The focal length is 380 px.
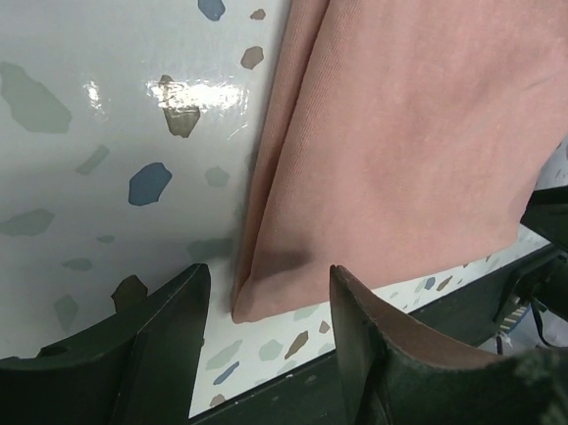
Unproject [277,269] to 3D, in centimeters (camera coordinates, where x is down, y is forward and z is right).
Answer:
(2.4, 15.8, -0.3)

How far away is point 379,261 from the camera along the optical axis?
7.77 inches

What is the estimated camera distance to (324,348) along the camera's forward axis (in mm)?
243

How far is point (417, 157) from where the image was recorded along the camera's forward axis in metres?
0.168

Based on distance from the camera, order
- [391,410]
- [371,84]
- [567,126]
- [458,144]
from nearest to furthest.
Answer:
1. [391,410]
2. [371,84]
3. [458,144]
4. [567,126]

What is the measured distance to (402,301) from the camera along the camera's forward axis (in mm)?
279

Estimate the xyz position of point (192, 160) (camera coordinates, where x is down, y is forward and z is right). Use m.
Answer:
(-0.017, 0.126, -0.030)

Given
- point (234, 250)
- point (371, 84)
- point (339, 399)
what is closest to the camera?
point (371, 84)

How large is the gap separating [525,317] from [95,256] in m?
0.605

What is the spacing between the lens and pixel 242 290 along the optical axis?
0.525 feet

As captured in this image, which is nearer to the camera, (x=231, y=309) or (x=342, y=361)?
(x=342, y=361)

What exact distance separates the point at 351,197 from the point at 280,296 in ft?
0.175

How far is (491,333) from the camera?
1.521ft

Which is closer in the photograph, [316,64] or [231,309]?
[316,64]

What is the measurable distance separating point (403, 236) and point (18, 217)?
164mm

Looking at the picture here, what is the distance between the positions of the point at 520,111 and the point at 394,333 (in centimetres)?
17.1

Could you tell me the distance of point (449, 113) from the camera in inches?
6.38

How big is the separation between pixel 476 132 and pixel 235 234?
0.124m

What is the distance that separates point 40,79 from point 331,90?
0.269 ft

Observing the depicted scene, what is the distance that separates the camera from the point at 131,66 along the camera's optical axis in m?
0.102

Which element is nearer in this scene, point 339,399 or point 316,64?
point 316,64

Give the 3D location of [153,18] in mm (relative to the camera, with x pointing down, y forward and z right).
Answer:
(-51, 99, -34)

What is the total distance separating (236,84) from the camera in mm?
121
